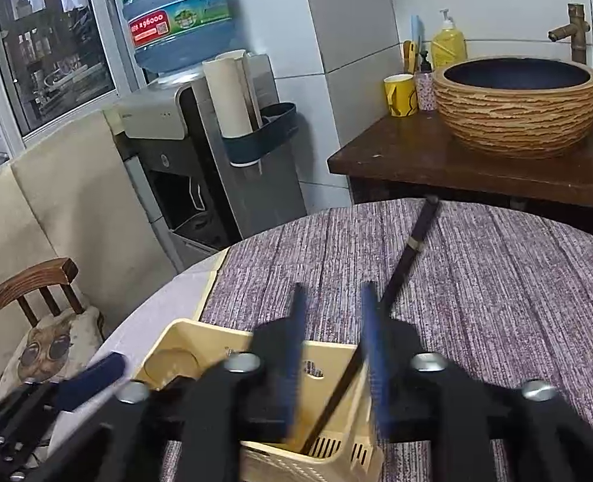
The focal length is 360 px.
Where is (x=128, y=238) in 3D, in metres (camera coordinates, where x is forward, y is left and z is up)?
(0.978, 0.488, -0.004)

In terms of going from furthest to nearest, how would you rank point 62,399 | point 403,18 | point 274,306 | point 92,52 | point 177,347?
point 403,18 → point 92,52 → point 274,306 → point 177,347 → point 62,399

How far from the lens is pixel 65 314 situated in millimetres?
726

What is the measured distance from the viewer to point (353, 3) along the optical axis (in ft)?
2.481

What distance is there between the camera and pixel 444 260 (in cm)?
44.1

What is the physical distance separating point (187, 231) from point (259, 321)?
2.131ft

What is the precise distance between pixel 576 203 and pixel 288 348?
617 millimetres

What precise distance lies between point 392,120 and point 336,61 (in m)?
0.237

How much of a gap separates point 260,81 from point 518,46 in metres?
0.699

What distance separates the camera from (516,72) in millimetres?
696

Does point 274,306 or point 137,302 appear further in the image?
point 137,302

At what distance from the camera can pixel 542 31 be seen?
0.662m

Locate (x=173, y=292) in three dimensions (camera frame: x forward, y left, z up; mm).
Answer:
(530, 188, -81)

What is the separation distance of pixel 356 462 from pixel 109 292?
0.966 metres

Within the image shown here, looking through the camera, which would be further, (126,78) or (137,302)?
(137,302)

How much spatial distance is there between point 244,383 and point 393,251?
0.432 meters

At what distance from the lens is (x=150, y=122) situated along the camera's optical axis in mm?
760

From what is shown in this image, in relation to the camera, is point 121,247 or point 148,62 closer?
point 148,62

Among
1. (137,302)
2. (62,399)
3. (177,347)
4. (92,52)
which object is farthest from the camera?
(137,302)

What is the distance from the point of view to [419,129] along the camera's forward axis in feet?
2.649

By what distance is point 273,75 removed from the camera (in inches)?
32.83

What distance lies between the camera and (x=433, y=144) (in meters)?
0.723

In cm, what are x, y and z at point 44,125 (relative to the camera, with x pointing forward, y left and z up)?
(75.7, 67.9, 27.7)
